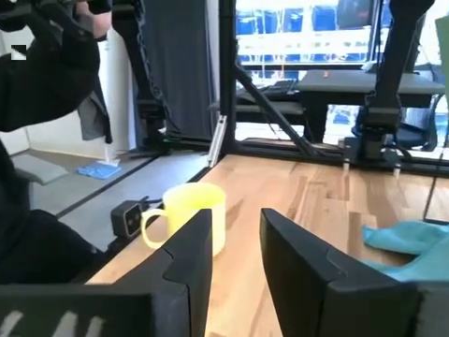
With respect to the fingers, the mug at [192, 197] is located on the left.
In camera coordinates, the mug at [192, 197] has a depth of four hundred fifty-three millimetres.
